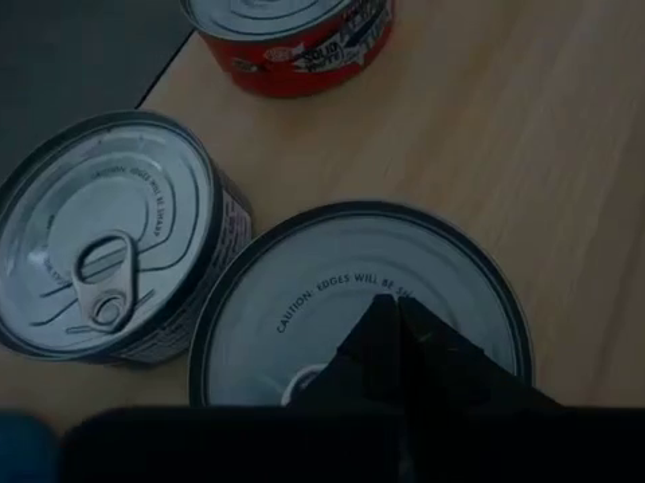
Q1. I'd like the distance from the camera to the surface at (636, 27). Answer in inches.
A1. It's roughly 6.2 in from the lens.

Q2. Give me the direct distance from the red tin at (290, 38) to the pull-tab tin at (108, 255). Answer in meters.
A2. About 0.098 m apart.

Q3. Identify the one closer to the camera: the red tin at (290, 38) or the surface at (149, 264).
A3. The surface at (149, 264) sits closer.

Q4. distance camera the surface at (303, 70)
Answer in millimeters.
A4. The surface at (303, 70) sits about 174 mm away.

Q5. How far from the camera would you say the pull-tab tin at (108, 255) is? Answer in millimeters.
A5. The camera is 142 mm from the pull-tab tin at (108, 255).

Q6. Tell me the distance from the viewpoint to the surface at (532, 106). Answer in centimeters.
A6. Somewhere near 15.8 cm.

